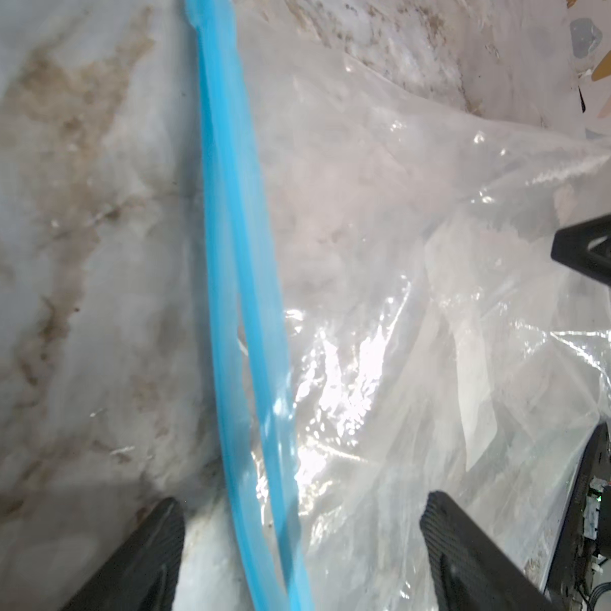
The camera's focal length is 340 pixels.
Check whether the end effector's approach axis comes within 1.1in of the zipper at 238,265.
no
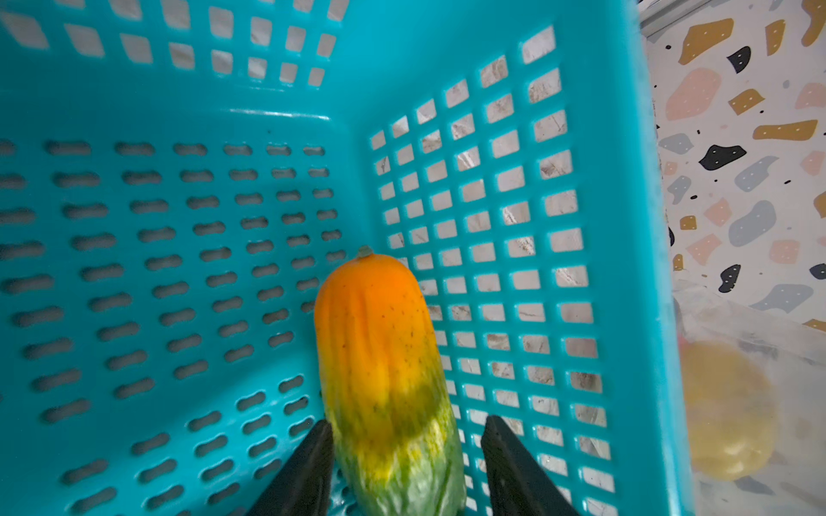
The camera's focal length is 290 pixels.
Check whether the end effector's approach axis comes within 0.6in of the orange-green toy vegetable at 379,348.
no
